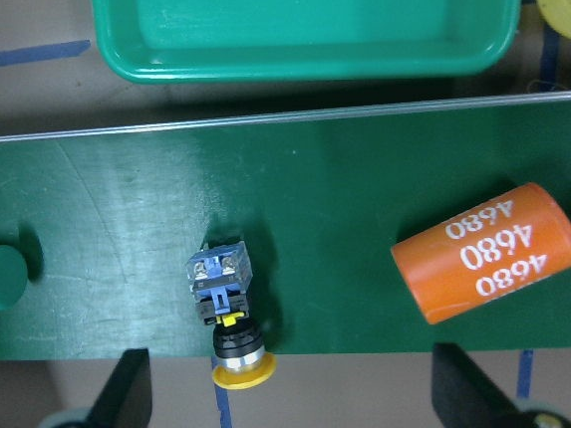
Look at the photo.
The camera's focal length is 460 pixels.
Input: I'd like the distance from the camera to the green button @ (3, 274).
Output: The depth is 10.8 in.
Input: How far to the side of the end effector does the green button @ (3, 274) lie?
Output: Estimate: 6.4 in left.
